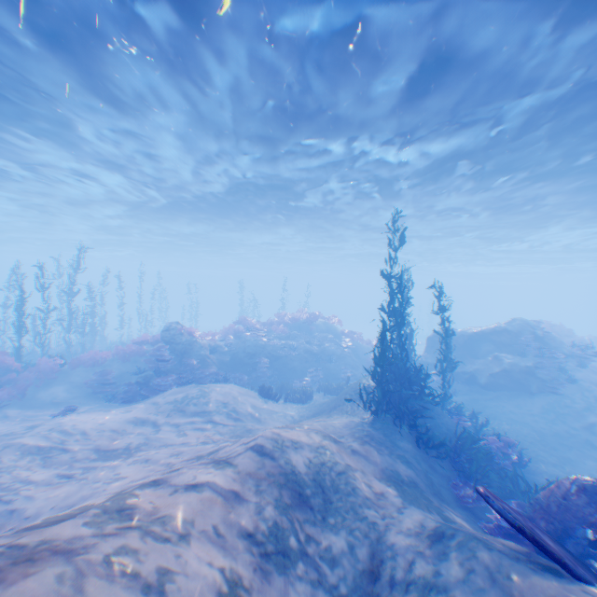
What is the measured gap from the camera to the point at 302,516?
14.4 feet

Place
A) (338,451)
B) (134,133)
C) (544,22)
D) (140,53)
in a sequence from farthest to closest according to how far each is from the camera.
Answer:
(134,133)
(140,53)
(544,22)
(338,451)

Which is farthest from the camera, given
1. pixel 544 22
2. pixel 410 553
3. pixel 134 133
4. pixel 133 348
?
pixel 133 348

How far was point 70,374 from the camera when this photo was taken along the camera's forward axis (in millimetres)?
15320

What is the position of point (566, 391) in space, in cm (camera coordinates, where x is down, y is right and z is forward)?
(457, 1321, 1470)

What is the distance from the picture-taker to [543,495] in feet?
20.4

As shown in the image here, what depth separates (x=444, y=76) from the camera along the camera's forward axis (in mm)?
9711

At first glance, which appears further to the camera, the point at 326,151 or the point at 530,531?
the point at 326,151

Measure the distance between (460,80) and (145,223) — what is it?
1168 inches

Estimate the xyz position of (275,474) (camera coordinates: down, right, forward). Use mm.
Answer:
(2812, -365, 4773)

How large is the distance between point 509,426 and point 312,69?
16280 mm

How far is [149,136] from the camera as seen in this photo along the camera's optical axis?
46.2 ft

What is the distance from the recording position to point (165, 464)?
6.67m

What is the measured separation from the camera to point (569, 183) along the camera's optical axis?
17.2 m

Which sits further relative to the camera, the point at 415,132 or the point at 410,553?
the point at 415,132

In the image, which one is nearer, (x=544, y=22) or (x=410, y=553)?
(x=410, y=553)

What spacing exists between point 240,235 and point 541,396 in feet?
98.3

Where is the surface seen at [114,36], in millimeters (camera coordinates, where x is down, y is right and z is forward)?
(-7643, -5381, 8719)

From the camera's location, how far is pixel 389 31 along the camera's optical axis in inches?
322

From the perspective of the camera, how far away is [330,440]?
6387 millimetres

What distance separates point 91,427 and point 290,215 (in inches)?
813

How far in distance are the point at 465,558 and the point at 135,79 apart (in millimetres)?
15027

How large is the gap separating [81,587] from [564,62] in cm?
1496
